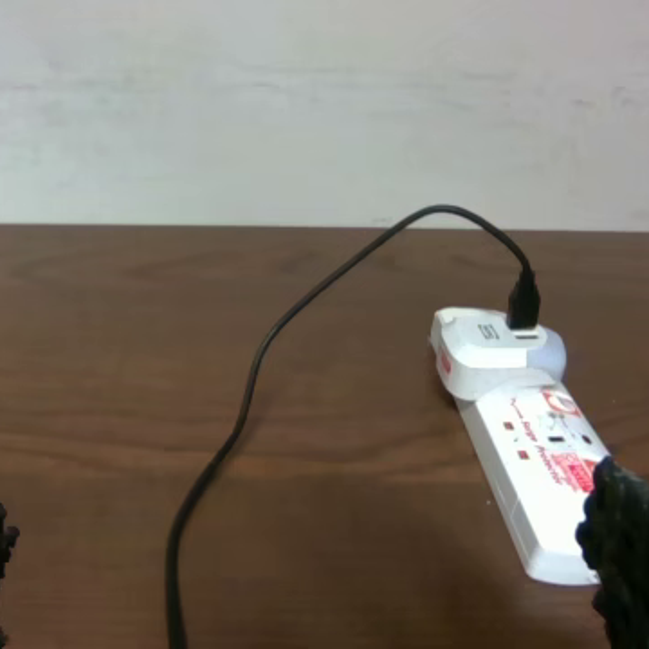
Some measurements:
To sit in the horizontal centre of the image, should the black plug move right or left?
left
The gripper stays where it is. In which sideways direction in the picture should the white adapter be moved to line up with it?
left
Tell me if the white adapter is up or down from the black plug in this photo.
down
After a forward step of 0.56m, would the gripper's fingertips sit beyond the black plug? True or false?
true
